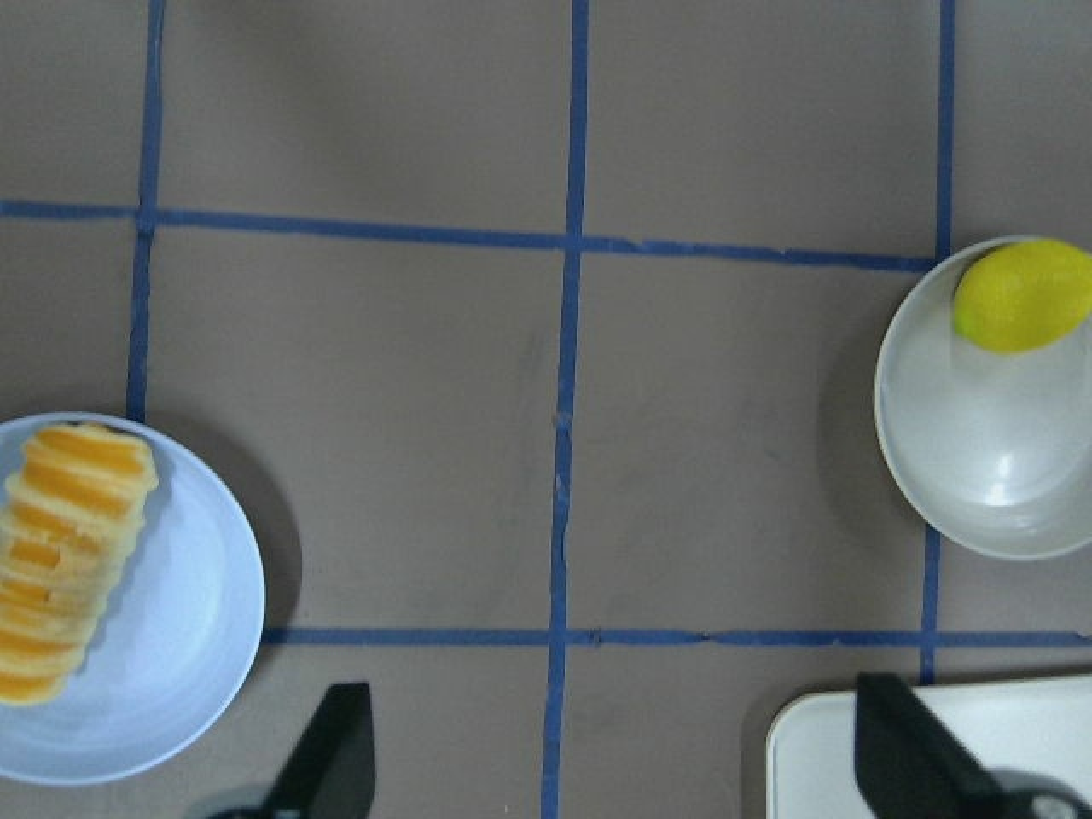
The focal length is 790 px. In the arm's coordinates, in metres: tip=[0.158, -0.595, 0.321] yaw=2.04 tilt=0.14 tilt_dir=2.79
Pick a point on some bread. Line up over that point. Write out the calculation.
Bread: pixel (60, 555)
Where the gripper would land: (515, 500)
Offset right in the image ≈ -0.238 m
Offset up in the image ≈ -0.014 m
Image right, in the arm's axes = (cos(yaw), sin(yaw)) = (cos(2.04), sin(2.04)) = (-0.452, 0.892)
Image up, in the arm's axes = (-sin(yaw), cos(yaw)) = (-0.892, -0.452)
Move = offset right × image right + offset up × image up = -0.238 × (-0.452, 0.892) + (-0.014) × (-0.892, -0.452) = (0.120, -0.206) m
Target = tip + move = (0.158, -0.595) + (0.120, -0.206) = (0.278, -0.801) m
Distance to move = √(0.120² + (-0.206)²) = 0.238 m
Lined up before the move (within 0.02 m)? 0.238 ≥ 0.02, so no
